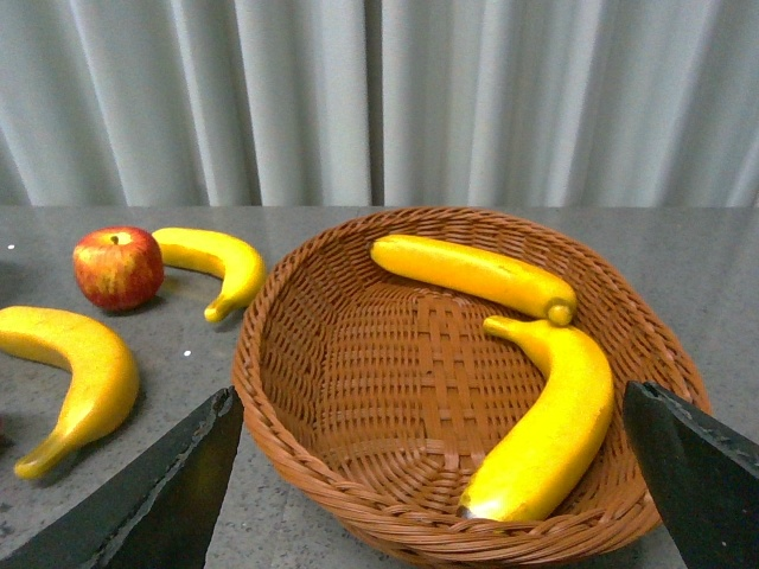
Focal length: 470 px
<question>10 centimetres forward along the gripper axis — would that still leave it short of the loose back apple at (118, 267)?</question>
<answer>yes</answer>
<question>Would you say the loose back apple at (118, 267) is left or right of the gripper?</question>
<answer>It's left for the loose back apple at (118, 267).</answer>
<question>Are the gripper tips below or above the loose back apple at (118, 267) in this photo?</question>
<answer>In the photo, the gripper tips are below the loose back apple at (118, 267).</answer>
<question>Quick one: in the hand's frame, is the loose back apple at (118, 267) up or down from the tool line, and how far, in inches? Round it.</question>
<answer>Go 4 inches down.</answer>
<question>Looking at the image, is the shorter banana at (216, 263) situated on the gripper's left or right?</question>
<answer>Left, judging by the image.</answer>
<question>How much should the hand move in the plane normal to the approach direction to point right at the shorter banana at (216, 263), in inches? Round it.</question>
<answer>The gripper should go 7 inches to the left and 5 inches down.</answer>
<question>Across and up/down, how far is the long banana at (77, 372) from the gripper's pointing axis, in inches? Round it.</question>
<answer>The in-plane displacement from the gripper axis to the long banana at (77, 372) amounts to 8 inches to the left and 5 inches down.</answer>
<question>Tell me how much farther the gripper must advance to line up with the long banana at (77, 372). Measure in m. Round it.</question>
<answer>That'd be 0.16 metres.</answer>
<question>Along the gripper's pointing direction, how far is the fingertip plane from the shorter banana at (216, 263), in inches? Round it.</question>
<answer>Looks like 13 inches.</answer>
